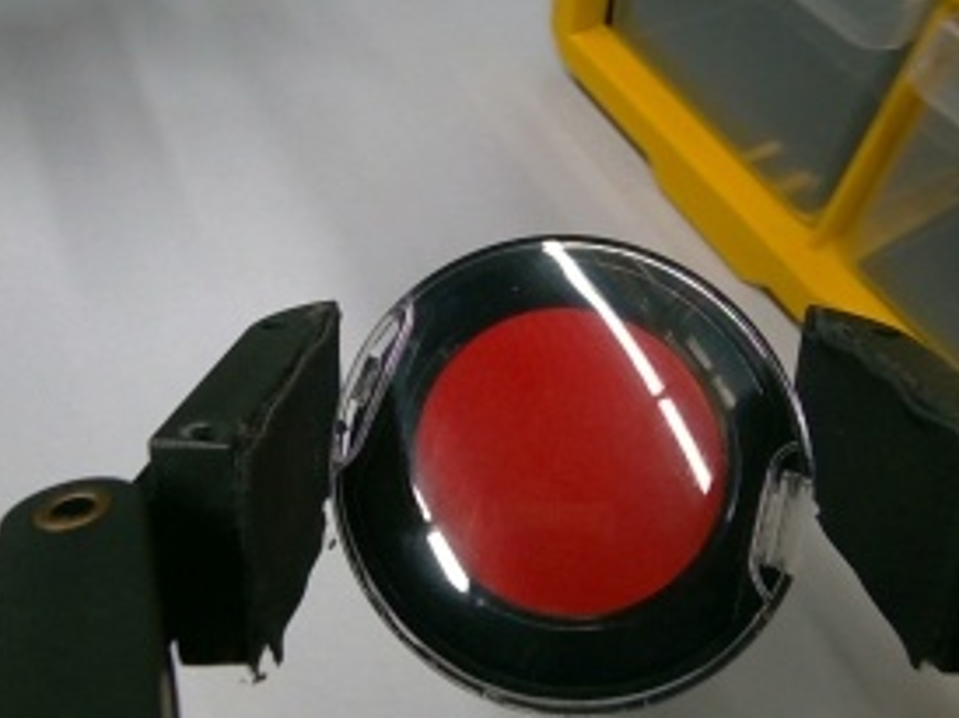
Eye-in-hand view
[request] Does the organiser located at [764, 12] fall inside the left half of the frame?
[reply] No
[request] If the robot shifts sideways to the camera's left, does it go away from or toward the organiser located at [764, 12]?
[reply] Away from
